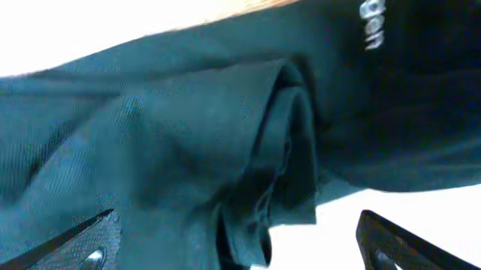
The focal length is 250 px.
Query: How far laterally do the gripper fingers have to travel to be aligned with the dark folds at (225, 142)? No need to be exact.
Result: 7 mm left.
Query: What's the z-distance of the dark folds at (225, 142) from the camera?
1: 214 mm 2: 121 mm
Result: 2
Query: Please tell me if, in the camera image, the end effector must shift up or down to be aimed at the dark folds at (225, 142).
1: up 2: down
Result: 1
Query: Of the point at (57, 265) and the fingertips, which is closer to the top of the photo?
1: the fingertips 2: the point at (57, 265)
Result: 1
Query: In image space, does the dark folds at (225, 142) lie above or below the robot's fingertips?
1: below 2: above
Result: 2
